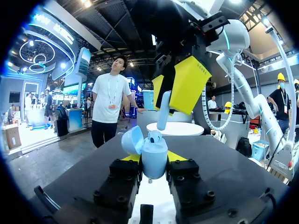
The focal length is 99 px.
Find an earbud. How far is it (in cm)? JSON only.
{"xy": [163, 114], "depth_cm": 7.5}
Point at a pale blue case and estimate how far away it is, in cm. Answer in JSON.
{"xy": [155, 164], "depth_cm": 8.3}
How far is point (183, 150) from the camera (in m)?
0.424
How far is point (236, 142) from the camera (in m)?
1.355
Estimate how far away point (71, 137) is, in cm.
202.3
